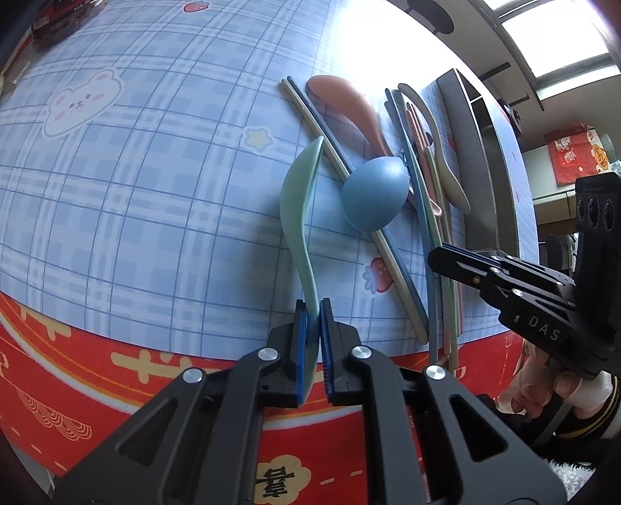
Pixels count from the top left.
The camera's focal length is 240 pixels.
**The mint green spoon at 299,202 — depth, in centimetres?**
approx. 10.7 cm

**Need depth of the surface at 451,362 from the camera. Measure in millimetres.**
approx. 180 mm

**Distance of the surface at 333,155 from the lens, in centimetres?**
approx. 14.6 cm

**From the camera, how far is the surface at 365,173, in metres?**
approx. 0.124 m

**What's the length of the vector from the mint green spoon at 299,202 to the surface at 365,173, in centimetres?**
approx. 4.4 cm

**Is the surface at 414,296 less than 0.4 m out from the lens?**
yes

